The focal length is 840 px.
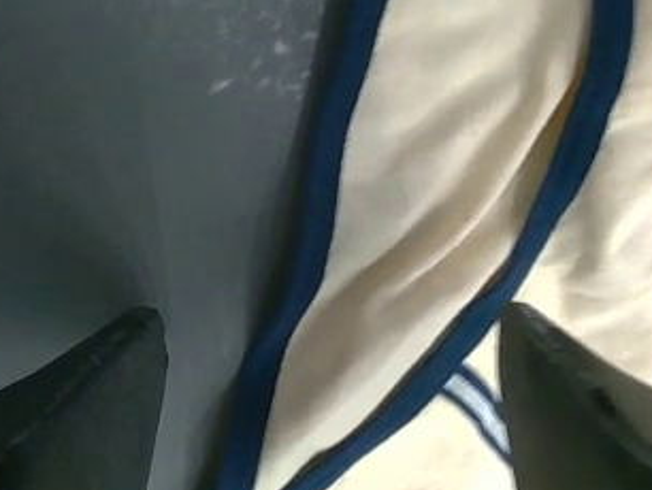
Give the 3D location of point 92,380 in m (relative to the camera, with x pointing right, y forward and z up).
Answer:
(-0.030, 0.108, -0.017)

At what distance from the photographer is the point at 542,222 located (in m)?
0.178

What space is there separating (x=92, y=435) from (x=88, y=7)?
0.207 feet

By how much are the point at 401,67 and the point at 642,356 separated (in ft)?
0.354

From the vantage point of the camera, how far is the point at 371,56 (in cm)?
14.8

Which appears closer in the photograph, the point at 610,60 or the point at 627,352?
the point at 610,60

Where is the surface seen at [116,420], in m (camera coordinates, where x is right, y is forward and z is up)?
(-0.030, 0.119, -0.025)

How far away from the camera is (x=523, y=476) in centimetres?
12.9

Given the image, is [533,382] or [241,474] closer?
[533,382]

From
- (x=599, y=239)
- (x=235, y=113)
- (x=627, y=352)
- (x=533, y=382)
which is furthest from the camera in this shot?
(x=627, y=352)

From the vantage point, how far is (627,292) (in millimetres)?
198

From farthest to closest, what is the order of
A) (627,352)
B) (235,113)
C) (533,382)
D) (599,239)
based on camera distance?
(627,352) → (599,239) → (235,113) → (533,382)

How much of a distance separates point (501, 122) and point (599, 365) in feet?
0.229

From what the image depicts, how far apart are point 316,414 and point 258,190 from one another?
53 mm

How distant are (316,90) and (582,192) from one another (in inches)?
2.74

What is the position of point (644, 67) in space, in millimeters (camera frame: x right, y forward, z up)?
(66, 171, 37)

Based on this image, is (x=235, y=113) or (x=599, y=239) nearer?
(x=235, y=113)

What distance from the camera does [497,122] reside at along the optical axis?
0.550ft

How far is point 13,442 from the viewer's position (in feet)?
0.282

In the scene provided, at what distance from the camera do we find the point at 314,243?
15.8 centimetres

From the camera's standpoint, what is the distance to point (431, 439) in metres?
0.197

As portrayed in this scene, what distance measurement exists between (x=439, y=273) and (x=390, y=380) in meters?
0.025

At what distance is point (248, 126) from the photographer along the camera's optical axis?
14.4 cm
